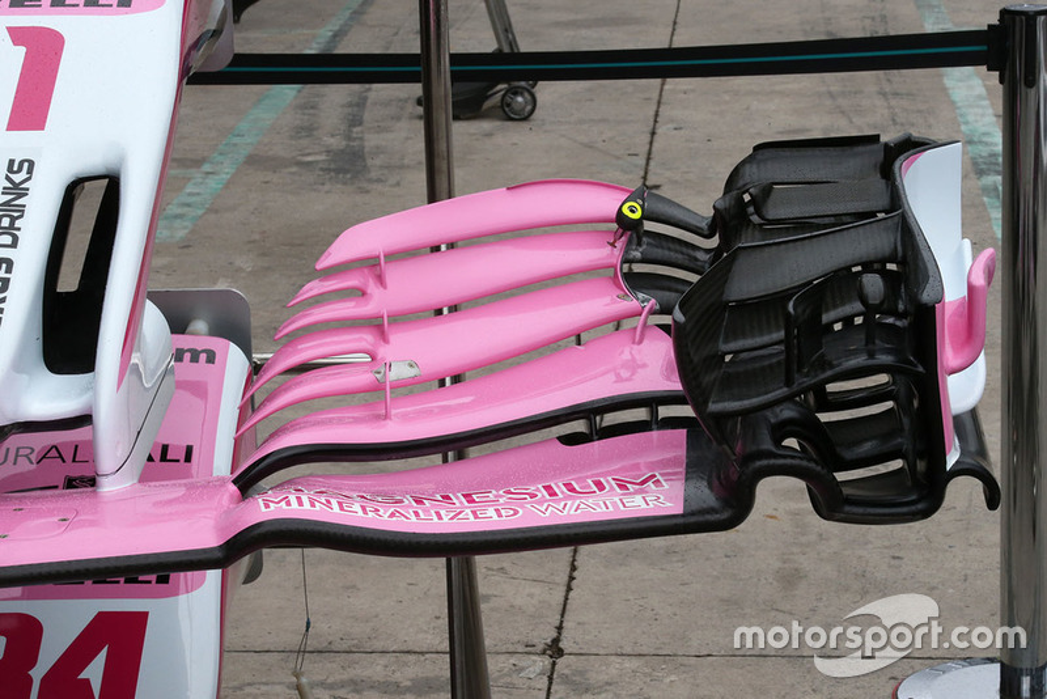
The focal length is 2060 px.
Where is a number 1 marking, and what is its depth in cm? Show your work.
Pixel: (34, 76)
Edges: (28, 130), (41, 26)
Size in pixels = √((41 − 28)² + (130 − 26)²) = 105 px
Real size ≈ 11.1 cm
Distance from the camera = focal length × real size ÷ size in pixels = 2060 × 11.1 ÷ 105 = 217.8 cm
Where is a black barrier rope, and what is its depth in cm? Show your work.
Pixel: (635, 59)
Edges: (196, 79), (1001, 53)
Size in pixels = √((1001 − 196)² + (79 − 53)²) = 805 px
Real size ≈ 114.0 cm
Distance from the camera = focal length × real size ÷ size in pixels = 2060 × 114.0 ÷ 805 = 291.7 cm
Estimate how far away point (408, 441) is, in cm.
216.2
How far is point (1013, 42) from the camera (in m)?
2.162
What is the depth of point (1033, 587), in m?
2.191
